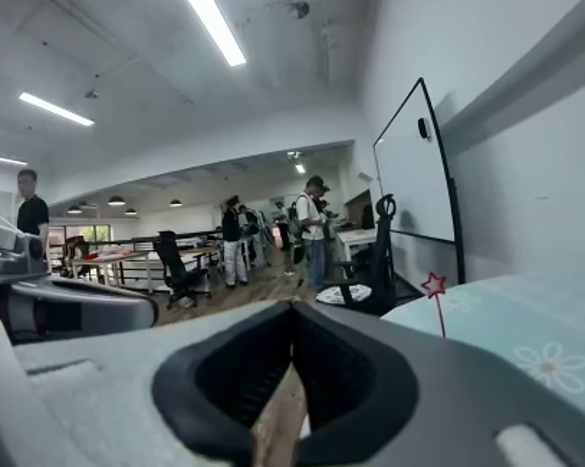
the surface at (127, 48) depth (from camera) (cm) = 172.8
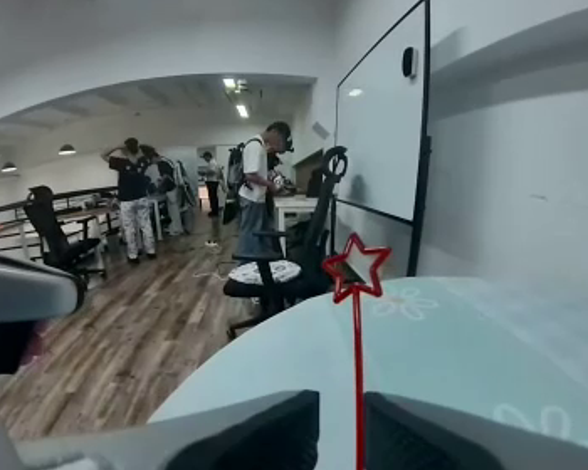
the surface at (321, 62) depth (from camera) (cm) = 271.0
